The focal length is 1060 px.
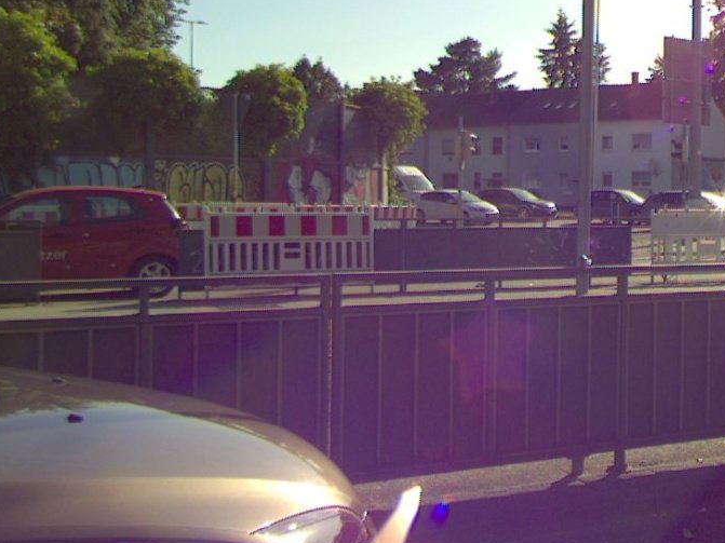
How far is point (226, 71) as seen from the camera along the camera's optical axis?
83.5 feet

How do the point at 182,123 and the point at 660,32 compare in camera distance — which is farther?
the point at 660,32

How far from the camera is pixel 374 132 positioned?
101ft

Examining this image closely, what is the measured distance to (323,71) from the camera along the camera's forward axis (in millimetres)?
38779

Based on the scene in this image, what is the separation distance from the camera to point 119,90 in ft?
76.2

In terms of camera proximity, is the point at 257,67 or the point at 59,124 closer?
the point at 59,124

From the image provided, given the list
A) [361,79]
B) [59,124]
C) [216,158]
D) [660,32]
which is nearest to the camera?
[59,124]

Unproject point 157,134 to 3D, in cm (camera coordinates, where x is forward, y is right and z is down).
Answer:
(2435, -421, -287)

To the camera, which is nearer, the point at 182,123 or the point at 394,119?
the point at 182,123

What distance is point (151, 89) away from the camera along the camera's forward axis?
2334 centimetres

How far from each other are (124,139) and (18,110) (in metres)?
2.22

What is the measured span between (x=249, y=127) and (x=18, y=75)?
17.0 ft

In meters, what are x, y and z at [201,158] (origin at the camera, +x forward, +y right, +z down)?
(25.08, -3.41, -2.46)

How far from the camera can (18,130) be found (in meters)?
22.5

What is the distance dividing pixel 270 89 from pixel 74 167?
4.39 m

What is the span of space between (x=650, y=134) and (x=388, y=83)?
4969 cm

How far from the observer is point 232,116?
83.6 feet

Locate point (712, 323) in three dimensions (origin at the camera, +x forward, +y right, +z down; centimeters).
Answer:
(528, 178, 27)

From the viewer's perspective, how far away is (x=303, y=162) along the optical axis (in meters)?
27.4

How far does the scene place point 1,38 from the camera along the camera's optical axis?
22094mm

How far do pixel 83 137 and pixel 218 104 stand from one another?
3047mm

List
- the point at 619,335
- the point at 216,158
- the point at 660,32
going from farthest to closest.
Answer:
the point at 660,32 > the point at 216,158 > the point at 619,335

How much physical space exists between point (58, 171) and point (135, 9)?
96.6ft
